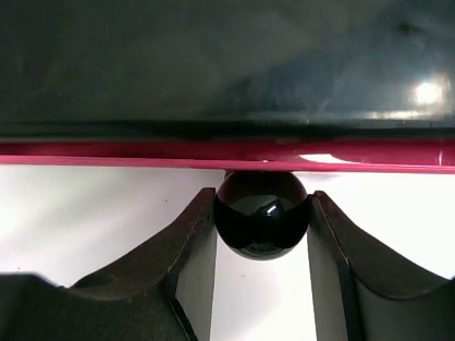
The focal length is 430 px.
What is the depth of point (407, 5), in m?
0.114
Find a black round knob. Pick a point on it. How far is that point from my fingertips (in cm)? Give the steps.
Where the fingertips would meet: at (263, 199), depth: about 14.9 cm
Black round knob: at (261, 210), depth: about 12.1 cm
Ahead = object depth - fingertip depth = 12.1 - 14.9 = -2.8 cm
Right of the fingertips: about 0.0 cm
Down from the fingertips: about -0.1 cm
Total distance = sqrt(ahead^2 + right^2 + down^2) = sqrt((-2.8)^2 + 0.0^2 + (-0.1)^2) = 2.8 cm
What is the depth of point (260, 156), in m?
0.124
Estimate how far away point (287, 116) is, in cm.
10.9
